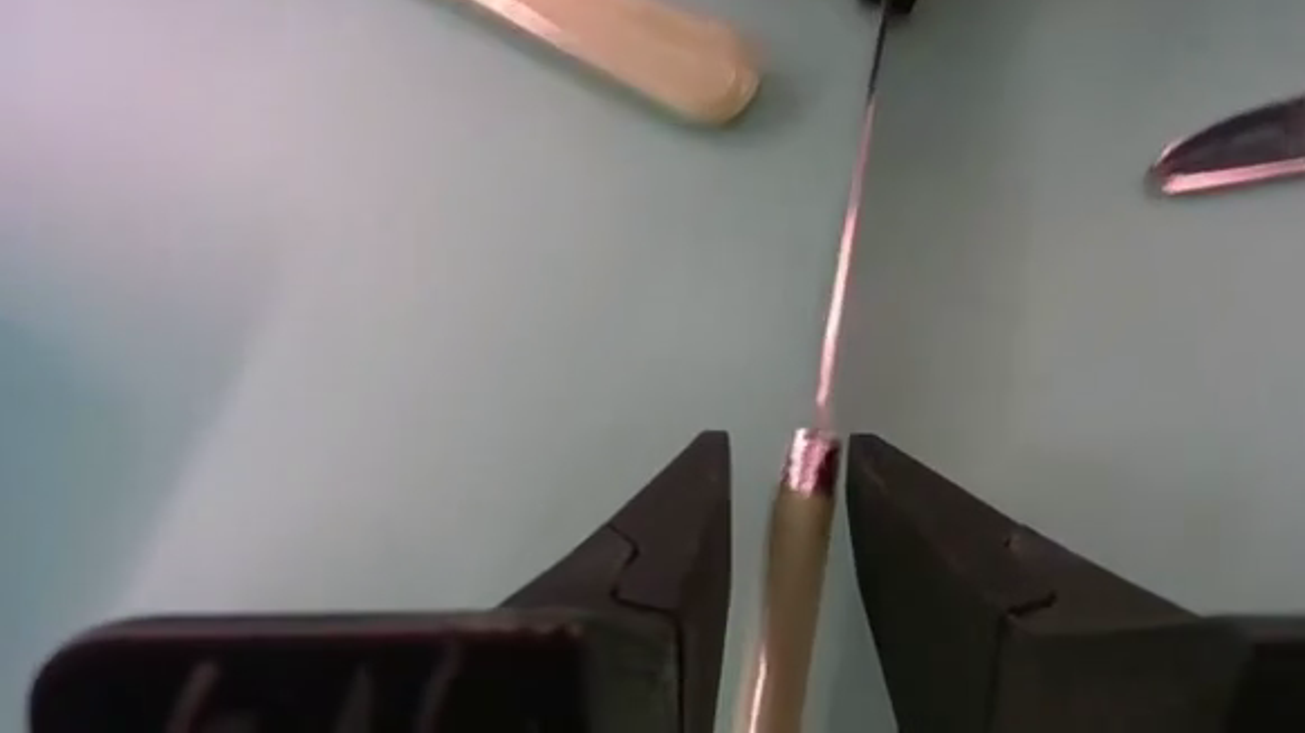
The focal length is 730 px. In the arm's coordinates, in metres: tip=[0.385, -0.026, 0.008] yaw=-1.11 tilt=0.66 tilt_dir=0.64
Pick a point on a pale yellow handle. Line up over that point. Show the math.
Pale yellow handle: pixel (790, 543)
Going straight down, the gripper lands at: (792, 466)
Offset right in the picture ≈ -0.001 m
Offset up in the picture ≈ -0.012 m
Picture right, in the arm's axes = (cos(yaw), sin(yaw)) = (cos(-1.11), sin(-1.11)) = (0.445, -0.896)
Picture up, in the arm's axes = (-sin(yaw), cos(yaw)) = (0.896, 0.445)
Move = offset right · picture right + offset up · picture up = -0.001 · (0.445, -0.896) + (-0.012) · (0.896, 0.445) = (-0.011, -0.004) m
Goal = tip + move = (0.385, -0.026) + (-0.011, -0.004) = (0.374, -0.030) m
Distance to move = √((-0.011)² + (-0.004)²) = 0.012 m
Lined up before moving (within 0.02 m)? 0.012 < 0.02, so yes
